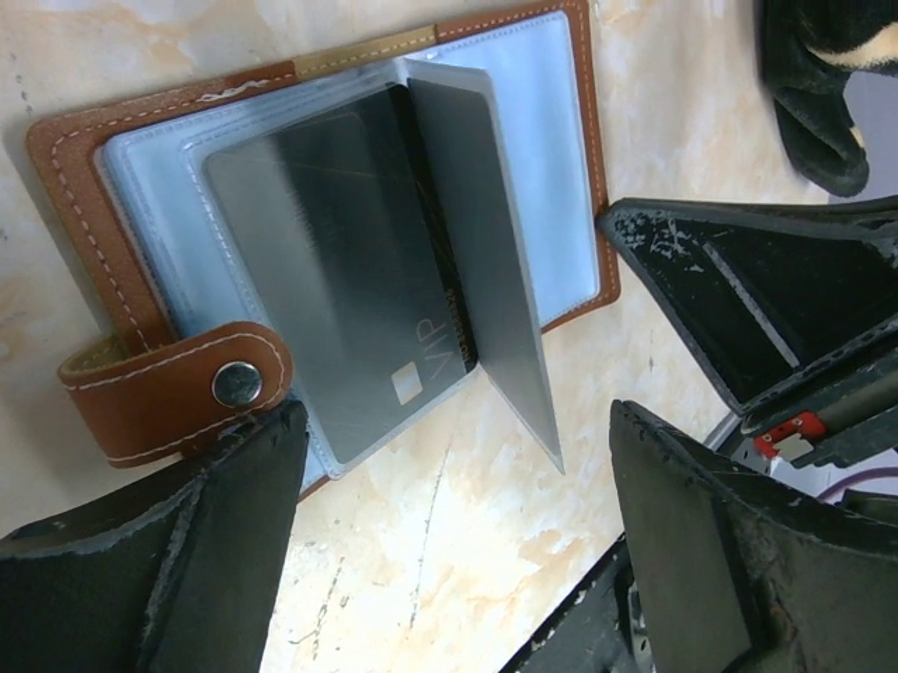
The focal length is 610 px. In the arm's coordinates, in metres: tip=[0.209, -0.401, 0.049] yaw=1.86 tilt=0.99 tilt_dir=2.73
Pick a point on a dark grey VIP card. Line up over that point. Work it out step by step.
Dark grey VIP card: at (324, 189)
Where the gripper would land: (379, 391)
Offset right in the image ≈ -0.018 m
Offset up in the image ≈ 0.054 m
Image right, in the arm's axes = (cos(yaw), sin(yaw)) = (cos(1.86), sin(1.86)) = (-0.285, 0.958)
Image up, in the arm's axes = (-sin(yaw), cos(yaw)) = (-0.958, -0.285)
Move = offset right × image right + offset up × image up = -0.018 × (-0.285, 0.958) + 0.054 × (-0.958, -0.285) = (-0.047, -0.033) m
New position = tip + move = (0.209, -0.401) + (-0.047, -0.033) = (0.162, -0.434) m
Length of the move = √((-0.047)² + (-0.033)²) = 0.057 m
Lined up before the move (within 0.02 m)? 0.057 ≥ 0.02, so no
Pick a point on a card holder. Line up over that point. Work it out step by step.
Card holder: at (68, 139)
Where the gripper would land: (379, 391)
Offset right in the image ≈ -0.070 m
Offset up in the image ≈ 0.062 m
Image right, in the arm's axes = (cos(yaw), sin(yaw)) = (cos(1.86), sin(1.86)) = (-0.285, 0.958)
Image up, in the arm's axes = (-sin(yaw), cos(yaw)) = (-0.958, -0.285)
Move = offset right × image right + offset up × image up = -0.070 × (-0.285, 0.958) + 0.062 × (-0.958, -0.285) = (-0.039, -0.085) m
New position = tip + move = (0.209, -0.401) + (-0.039, -0.085) = (0.170, -0.486) m
Length of the move = √((-0.039)² + (-0.085)²) = 0.094 m
Lined up before the move (within 0.02 m)? 0.094 ≥ 0.02, so no
